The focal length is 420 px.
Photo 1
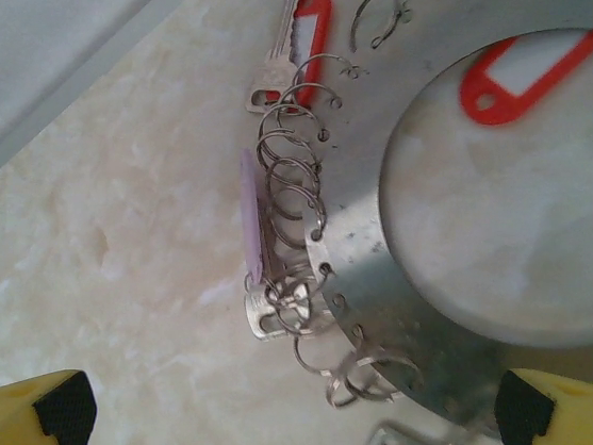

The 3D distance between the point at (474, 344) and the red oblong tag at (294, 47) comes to 12.3 cm.
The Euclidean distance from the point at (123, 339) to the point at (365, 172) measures 13.0 cm.
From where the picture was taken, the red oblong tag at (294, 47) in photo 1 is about 16.3 cm away.
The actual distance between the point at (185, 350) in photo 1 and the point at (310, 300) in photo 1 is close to 6.1 cm.
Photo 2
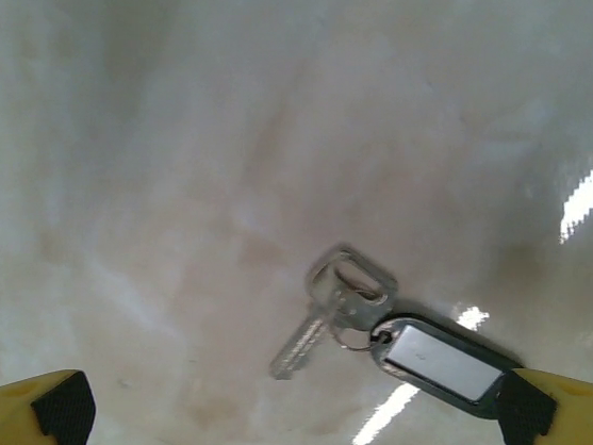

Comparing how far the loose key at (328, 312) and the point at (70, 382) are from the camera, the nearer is the point at (70, 382).
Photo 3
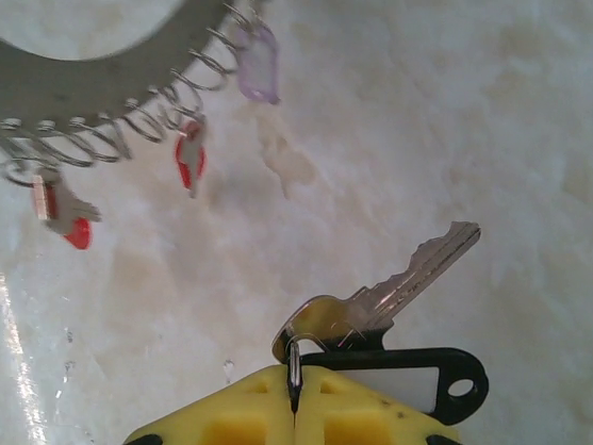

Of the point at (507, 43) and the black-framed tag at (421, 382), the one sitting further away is the point at (507, 43).
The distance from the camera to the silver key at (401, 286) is 9.4 cm.
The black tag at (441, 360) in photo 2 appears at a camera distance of 12.2 cm.
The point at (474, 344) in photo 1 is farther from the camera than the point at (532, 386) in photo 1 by 3.9 cm.
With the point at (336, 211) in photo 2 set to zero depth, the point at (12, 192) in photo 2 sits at 2.7 cm.
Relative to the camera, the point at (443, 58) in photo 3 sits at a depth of 31.7 cm.
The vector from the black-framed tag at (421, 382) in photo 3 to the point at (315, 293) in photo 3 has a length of 14.6 cm.
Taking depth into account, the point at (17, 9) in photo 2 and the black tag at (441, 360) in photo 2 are 16.3 cm apart.
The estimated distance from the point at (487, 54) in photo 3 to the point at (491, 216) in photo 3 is 13.9 cm.
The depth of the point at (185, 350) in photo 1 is 17.0 cm.
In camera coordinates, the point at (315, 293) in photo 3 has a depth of 23.8 cm.
